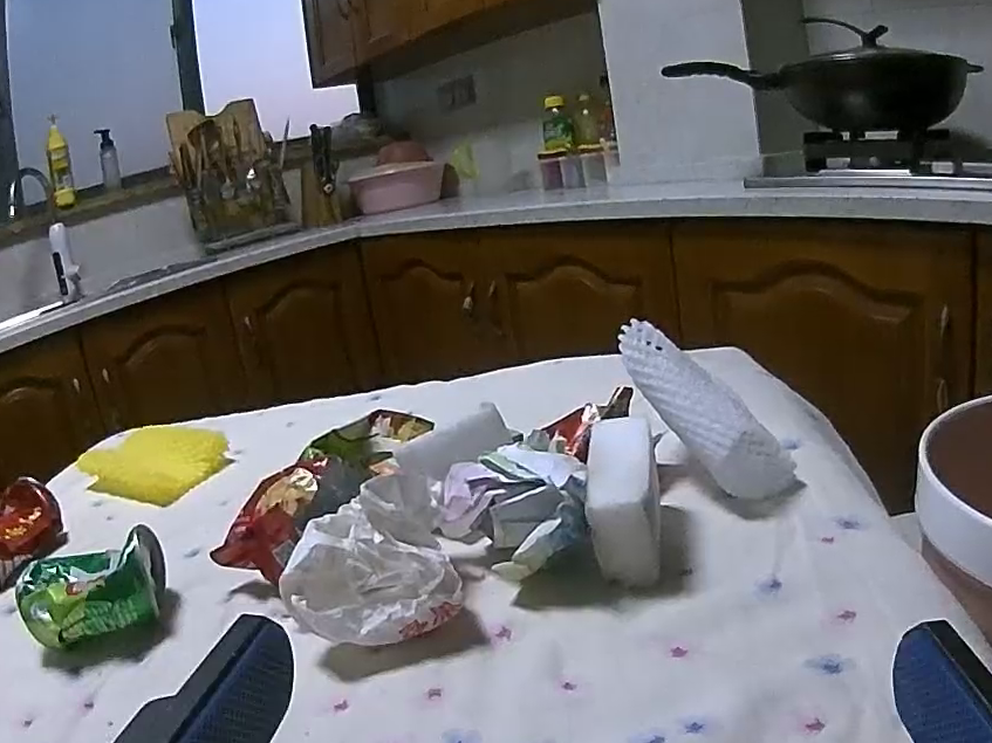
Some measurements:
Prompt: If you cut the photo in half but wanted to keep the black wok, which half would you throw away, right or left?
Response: Left

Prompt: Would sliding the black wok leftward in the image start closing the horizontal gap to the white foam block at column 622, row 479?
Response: Yes

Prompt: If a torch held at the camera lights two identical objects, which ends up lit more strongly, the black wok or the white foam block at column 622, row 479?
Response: The white foam block

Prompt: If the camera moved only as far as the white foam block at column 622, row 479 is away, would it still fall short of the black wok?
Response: Yes

